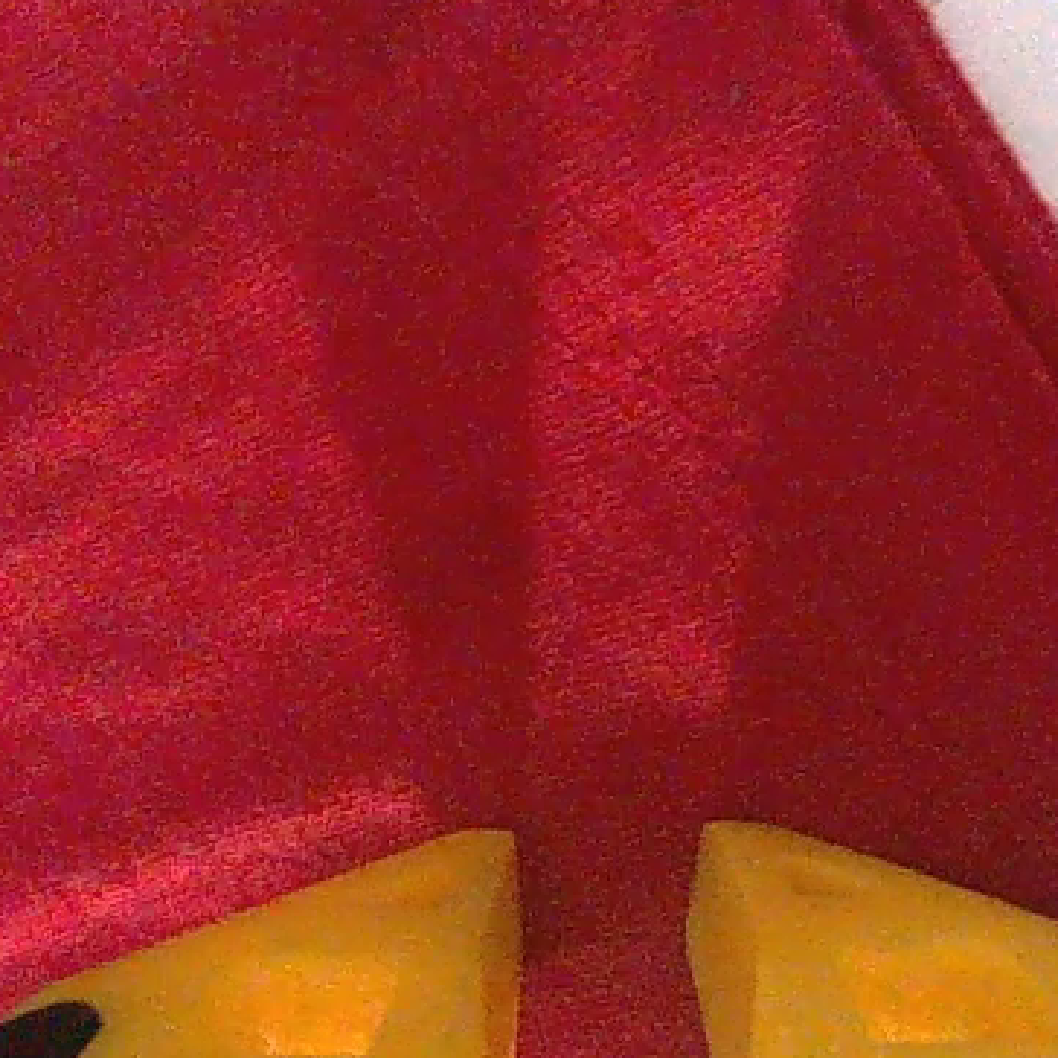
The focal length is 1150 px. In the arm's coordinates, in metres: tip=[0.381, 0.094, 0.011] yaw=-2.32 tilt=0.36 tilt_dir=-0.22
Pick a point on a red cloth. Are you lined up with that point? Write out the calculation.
Red cloth: at (379, 312)
Spot straight below the gripper: (620, 886)
Gap right in the image ≈ -0.017 m
Gap up in the image ≈ 0.047 m
Image right, in the arm's axes = (cos(yaw), sin(yaw)) = (cos(-2.32), sin(-2.32)) = (-0.681, -0.732)
Image up, in the arm's axes = (-sin(yaw), cos(yaw)) = (0.732, -0.681)
Move = gap right × image right + gap up × image up = -0.017 × (-0.681, -0.732) + 0.047 × (0.732, -0.681) = (0.046, -0.020) m
New position = tip + move = (0.381, 0.094) + (0.046, -0.020) = (0.427, 0.074) m
Distance to move = √(0.046² + (-0.020)²) = 0.050 m
Lined up (within 0.02 m)? 0.050 ≥ 0.02, so no
